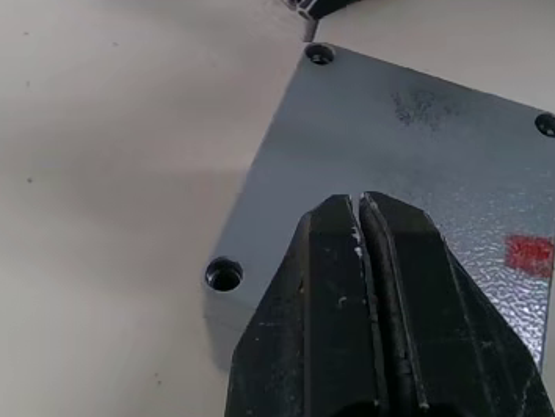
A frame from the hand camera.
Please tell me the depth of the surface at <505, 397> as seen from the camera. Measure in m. About 0.059 meters
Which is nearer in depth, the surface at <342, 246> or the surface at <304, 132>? The surface at <342, 246>
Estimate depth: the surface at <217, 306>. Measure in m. About 0.125 meters
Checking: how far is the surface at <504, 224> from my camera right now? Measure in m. About 0.136 meters
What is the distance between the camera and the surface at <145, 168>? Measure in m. About 0.203 meters
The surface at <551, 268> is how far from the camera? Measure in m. About 0.131 meters
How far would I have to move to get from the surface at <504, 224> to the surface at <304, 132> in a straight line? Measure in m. About 0.052 meters
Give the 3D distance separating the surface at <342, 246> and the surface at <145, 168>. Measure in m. About 0.139 meters
